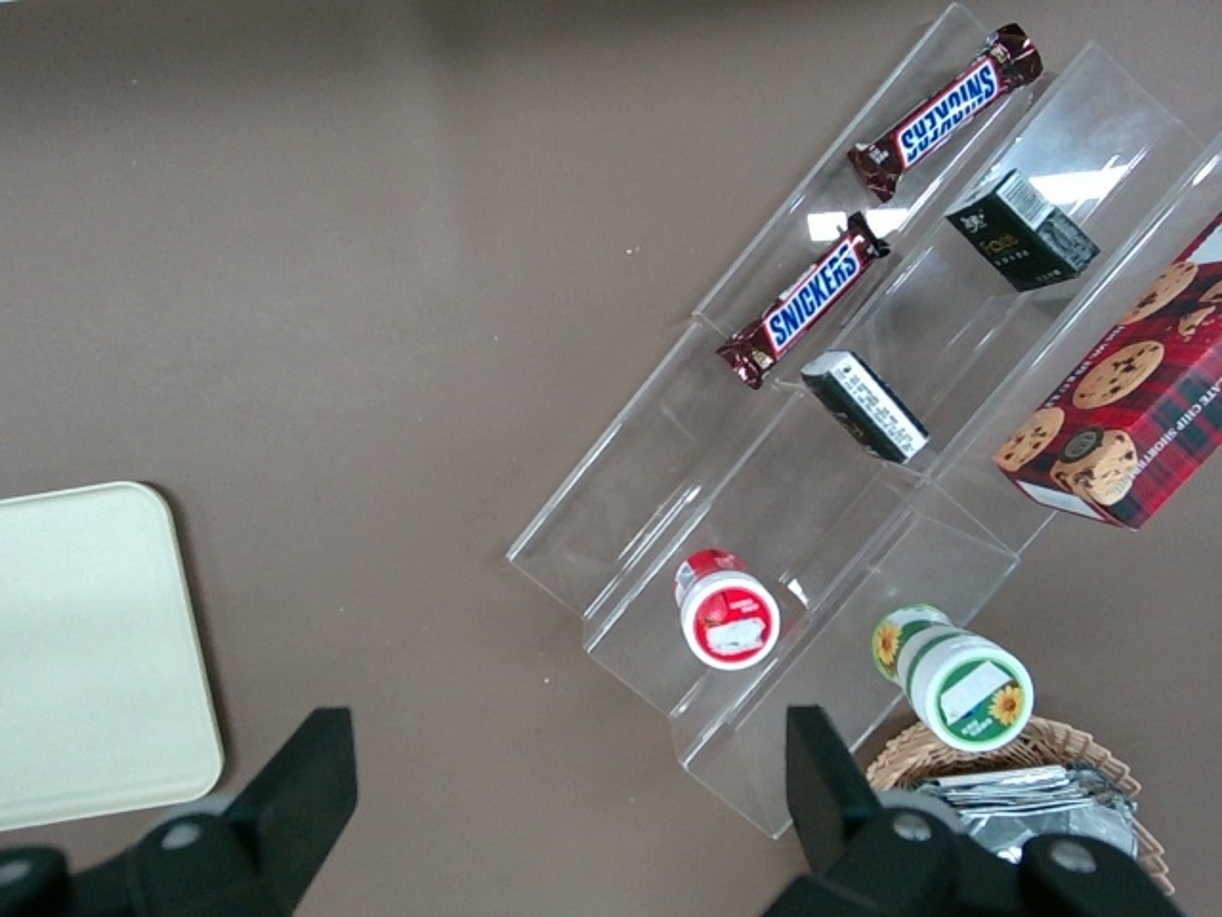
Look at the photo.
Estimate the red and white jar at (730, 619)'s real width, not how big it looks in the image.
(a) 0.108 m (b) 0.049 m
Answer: (b) 0.049 m
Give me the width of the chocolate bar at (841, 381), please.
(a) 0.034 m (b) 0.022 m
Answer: (a) 0.034 m
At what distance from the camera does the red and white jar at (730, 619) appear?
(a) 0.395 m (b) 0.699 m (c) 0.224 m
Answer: (a) 0.395 m
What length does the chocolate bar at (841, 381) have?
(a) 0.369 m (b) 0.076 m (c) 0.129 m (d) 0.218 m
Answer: (b) 0.076 m
